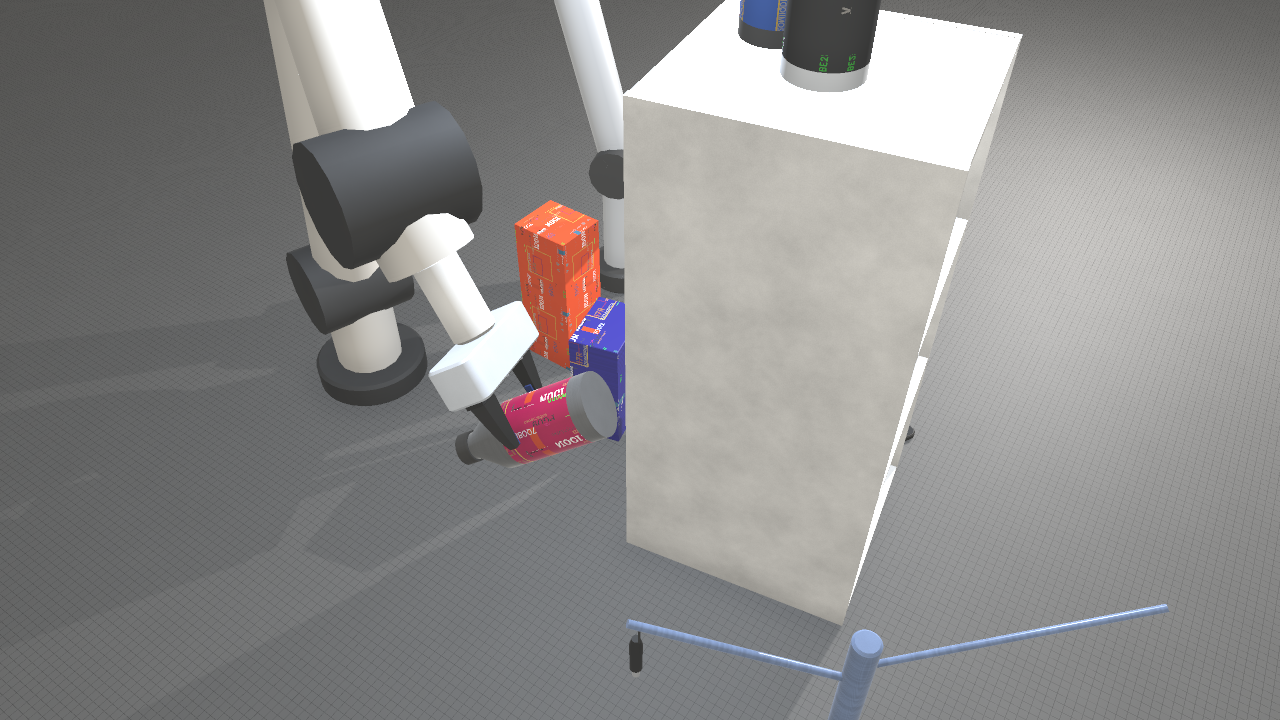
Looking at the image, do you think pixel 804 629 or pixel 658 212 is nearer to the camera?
pixel 658 212

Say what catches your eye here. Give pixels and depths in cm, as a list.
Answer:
- box [557, 274]: 114.2 cm

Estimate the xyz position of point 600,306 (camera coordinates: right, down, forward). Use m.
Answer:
(-0.048, -0.065, 1.111)

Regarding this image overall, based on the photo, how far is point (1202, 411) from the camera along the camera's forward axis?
3.910 feet

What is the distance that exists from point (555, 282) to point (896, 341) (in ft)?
1.800

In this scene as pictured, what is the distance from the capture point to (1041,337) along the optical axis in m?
1.300

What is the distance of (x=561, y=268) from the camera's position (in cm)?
113.0

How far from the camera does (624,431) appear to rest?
1.159 metres

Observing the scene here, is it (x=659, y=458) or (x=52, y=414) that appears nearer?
(x=659, y=458)

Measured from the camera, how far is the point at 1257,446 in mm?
1147

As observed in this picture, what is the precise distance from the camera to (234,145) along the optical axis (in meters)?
1.694

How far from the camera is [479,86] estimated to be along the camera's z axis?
73.93 inches

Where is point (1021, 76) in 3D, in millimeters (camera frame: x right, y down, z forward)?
(799, -594, 1924)

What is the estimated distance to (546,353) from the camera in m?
1.254

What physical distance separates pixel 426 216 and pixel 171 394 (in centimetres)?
66.6

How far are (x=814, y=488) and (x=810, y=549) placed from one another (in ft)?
0.290

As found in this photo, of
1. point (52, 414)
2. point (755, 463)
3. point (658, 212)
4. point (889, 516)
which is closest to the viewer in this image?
point (658, 212)

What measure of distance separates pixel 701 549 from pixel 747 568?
2.06 inches
